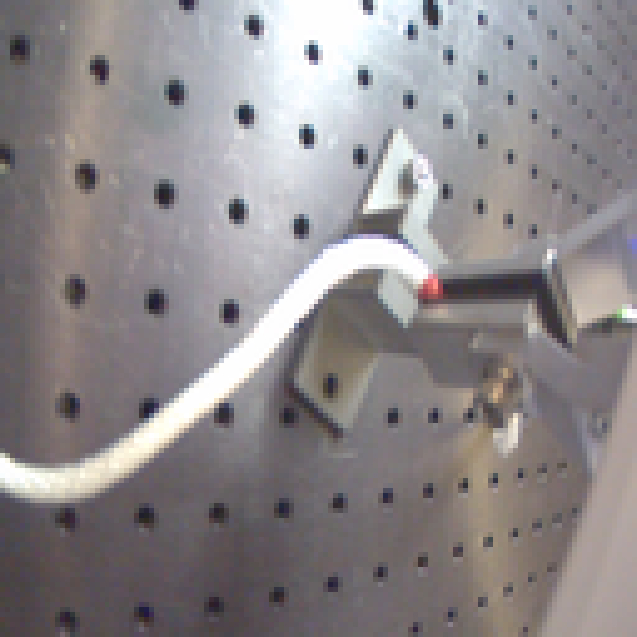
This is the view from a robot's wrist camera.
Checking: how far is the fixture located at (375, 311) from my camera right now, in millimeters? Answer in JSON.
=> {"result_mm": 172}
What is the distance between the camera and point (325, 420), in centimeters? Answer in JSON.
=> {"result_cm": 18.6}
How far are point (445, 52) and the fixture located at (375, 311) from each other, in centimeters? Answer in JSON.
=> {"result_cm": 11.5}
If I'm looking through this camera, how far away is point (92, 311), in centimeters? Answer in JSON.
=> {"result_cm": 13.7}
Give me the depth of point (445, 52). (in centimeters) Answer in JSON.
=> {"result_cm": 22.8}
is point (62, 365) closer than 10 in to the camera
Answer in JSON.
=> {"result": true}
